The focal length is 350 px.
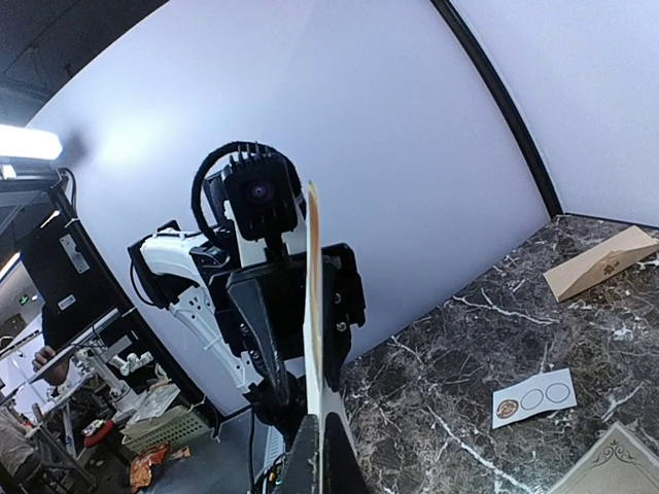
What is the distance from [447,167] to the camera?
2.434ft

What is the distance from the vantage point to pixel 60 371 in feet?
2.83

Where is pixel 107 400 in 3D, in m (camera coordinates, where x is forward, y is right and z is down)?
(3.197, -2.369, 1.704)

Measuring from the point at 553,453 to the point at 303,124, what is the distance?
0.70 meters

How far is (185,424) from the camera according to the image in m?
0.77

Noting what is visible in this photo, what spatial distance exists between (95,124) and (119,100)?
0.266 feet

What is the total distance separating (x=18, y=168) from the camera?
0.50 metres

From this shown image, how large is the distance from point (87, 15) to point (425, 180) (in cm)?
307.8

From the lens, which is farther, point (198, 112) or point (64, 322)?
point (64, 322)

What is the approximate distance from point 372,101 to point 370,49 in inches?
4.84

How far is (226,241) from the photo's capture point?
0.34 metres

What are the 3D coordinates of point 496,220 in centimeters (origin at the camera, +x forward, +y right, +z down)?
(77.0, 42.2, -6.5)

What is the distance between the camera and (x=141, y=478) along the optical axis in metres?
0.66

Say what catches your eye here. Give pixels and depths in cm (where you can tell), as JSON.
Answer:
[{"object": "envelope", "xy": [600, 263], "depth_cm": 43.0}, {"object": "thin sheet", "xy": [313, 268]}]

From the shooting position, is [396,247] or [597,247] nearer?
[597,247]

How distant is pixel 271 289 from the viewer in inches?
8.93

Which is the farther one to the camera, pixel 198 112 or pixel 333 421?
pixel 198 112

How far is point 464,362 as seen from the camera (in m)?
0.52
